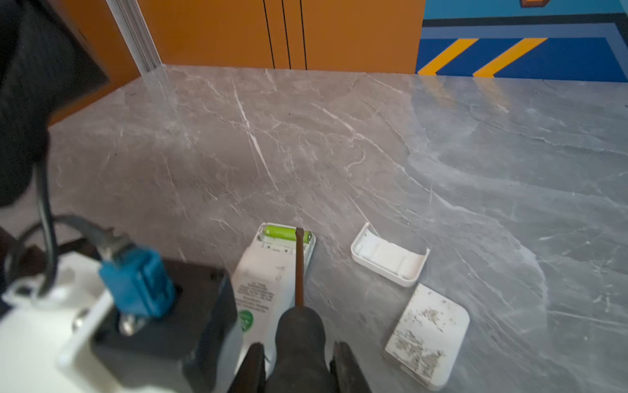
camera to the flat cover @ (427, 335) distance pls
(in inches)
approx. 7 in

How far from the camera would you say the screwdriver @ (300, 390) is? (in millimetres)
approx. 66 mm

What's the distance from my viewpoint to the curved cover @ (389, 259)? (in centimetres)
approx. 23 cm

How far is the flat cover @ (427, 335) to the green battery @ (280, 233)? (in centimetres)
approx. 13 cm

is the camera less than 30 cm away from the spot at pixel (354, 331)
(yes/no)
yes

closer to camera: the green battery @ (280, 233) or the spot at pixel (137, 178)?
the green battery @ (280, 233)

